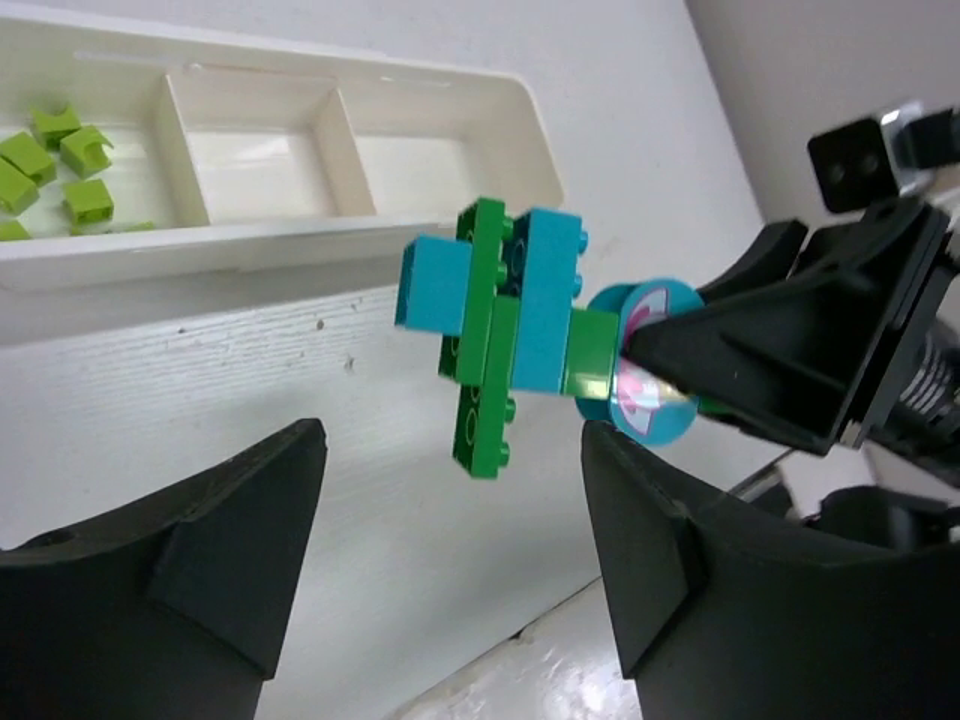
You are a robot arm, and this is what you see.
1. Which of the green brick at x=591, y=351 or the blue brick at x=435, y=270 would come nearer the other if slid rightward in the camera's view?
The blue brick.
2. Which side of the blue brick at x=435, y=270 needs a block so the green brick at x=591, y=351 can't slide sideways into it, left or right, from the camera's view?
Right.
